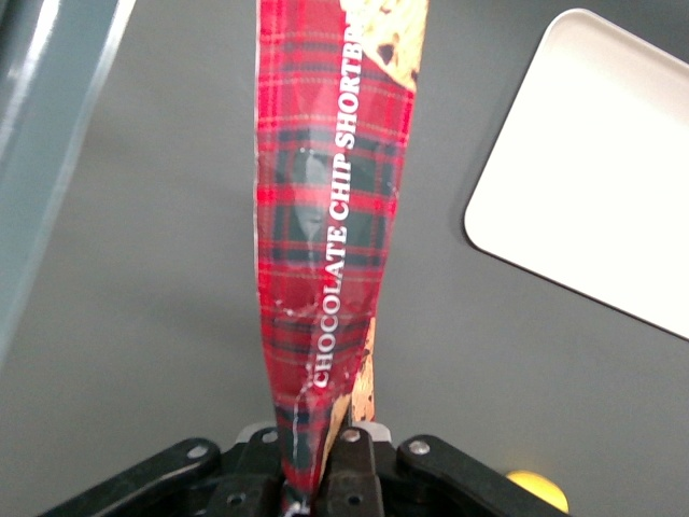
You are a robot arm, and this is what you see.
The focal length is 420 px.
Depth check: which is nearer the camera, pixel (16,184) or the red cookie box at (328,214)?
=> Looks like the red cookie box at (328,214).
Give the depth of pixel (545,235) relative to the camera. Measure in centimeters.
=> Around 47.3 centimeters.
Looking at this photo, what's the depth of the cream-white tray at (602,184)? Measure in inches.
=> The camera is 18.5 inches from the cream-white tray at (602,184).
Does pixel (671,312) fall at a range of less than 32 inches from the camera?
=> yes
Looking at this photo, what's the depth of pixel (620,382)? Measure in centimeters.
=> Roughly 50.9 centimeters from the viewpoint.
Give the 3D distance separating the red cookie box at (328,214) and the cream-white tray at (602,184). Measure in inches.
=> I get 19.5 inches.
